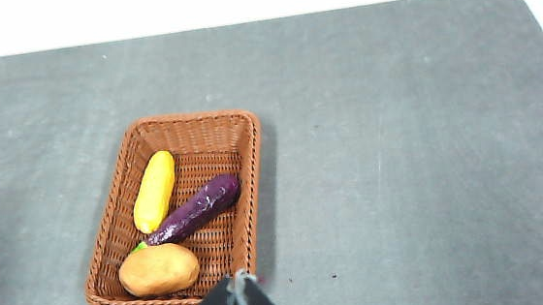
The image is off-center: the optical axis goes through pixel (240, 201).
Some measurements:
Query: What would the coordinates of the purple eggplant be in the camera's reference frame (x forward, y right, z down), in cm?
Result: 54.7, -3.0, -0.5
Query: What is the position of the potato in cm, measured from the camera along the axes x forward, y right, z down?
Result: 48.3, -9.3, 7.7
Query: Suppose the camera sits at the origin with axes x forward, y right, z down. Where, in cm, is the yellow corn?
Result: 54.7, -11.4, 0.8
